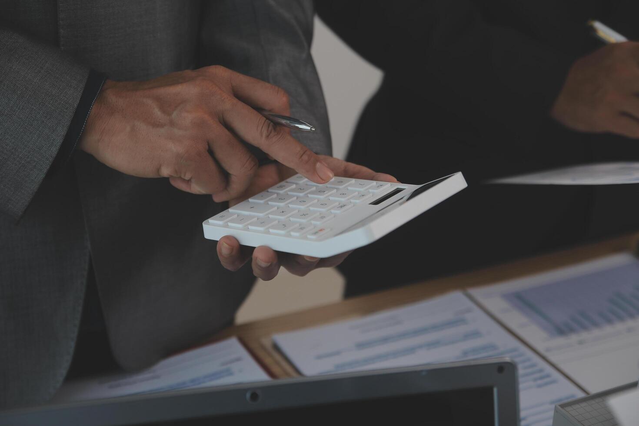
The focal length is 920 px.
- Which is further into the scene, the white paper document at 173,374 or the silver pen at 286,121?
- the white paper document
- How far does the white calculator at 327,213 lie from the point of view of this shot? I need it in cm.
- roughly 58.7 centimetres
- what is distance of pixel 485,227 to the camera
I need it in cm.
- roughly 104.8 centimetres
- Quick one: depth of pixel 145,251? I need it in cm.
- roughly 74.8 centimetres
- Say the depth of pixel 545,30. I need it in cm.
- roughly 93.8 centimetres
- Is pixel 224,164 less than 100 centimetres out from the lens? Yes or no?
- yes
